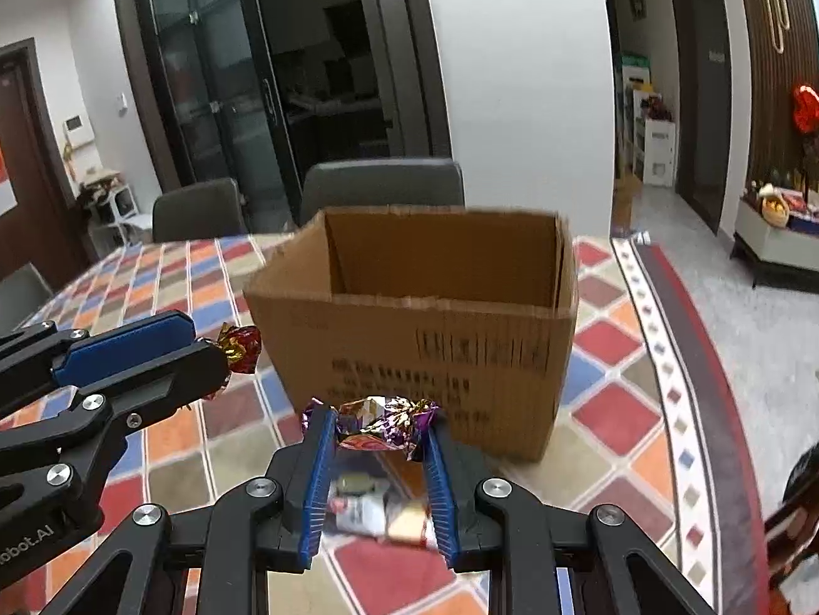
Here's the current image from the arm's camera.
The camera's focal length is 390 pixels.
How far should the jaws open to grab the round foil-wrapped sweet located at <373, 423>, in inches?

About 0.7 inches.

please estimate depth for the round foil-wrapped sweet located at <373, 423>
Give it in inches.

The depth is 4.5 inches.

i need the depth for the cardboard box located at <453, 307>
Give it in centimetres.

It's 21.4 centimetres away.

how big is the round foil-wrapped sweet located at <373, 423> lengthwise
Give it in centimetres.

My estimate is 2.8 centimetres.

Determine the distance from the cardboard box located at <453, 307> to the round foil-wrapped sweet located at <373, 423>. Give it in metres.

0.115 metres or so.

